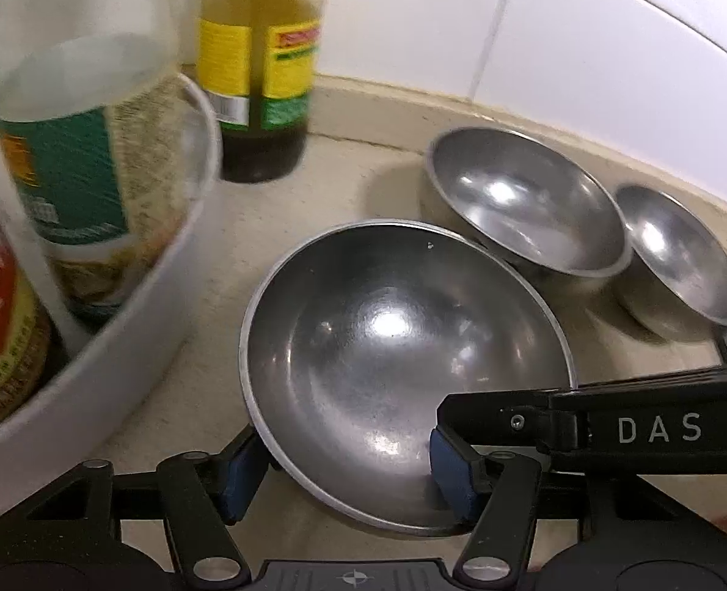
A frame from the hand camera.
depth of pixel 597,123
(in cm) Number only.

30.2

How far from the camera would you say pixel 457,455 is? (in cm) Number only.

11.3

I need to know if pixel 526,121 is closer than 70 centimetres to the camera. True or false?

true

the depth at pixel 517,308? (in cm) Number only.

16.9

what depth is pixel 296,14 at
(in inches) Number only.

7.5

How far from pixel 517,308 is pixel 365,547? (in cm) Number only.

10.7

